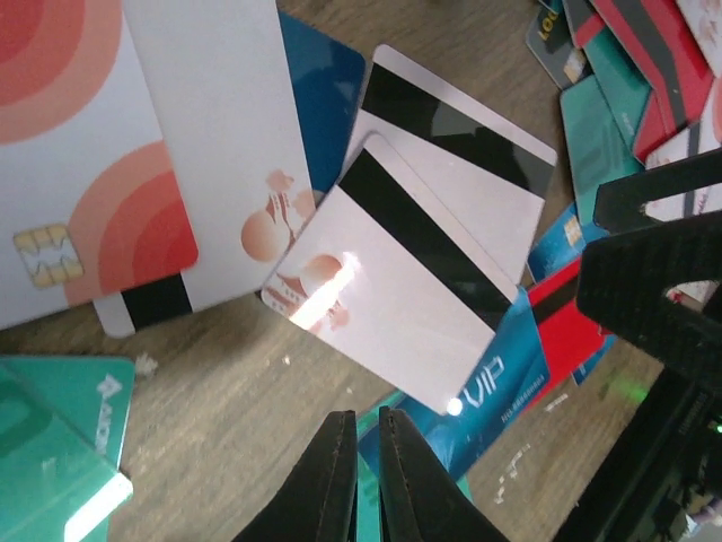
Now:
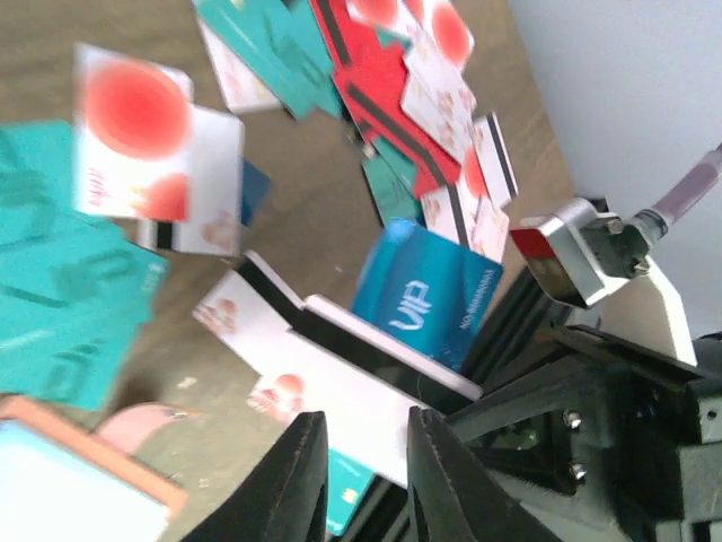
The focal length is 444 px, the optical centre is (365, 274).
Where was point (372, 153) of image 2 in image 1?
[581, 70]
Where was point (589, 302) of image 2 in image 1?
out of view
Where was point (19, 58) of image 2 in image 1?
out of view
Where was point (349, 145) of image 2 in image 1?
[539, 55]
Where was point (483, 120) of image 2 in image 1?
out of view
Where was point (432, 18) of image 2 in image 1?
out of view
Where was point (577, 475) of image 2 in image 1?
out of view
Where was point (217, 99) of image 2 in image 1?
out of view
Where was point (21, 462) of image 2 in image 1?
out of view
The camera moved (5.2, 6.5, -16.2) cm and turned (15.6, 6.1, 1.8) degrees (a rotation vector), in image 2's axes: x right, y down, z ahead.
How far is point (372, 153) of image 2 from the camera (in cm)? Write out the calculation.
Same point in image 1: (581, 70)
Lens distortion: small
Corrected for the turn = (581, 70) rotated by (-15.6, -6.1, -1.8) degrees = (507, 203)
Parallax in x = 507 - 372 = 135 px
Pixels from centre = 507 - 365 = 142 px
Depth = (focal length · move right - pixels from centre · move ahead) / parallax = (444 · 5.2 - 142 · (-16.2)) / 135 = (2308.8 - (-2300.4)) / 135 = 4609.2 / 135 = 34.1 cm
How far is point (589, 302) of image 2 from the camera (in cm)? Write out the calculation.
Same point in image 1: out of view, so can't triangulate
Estimated depth ≈ 17.1 cm
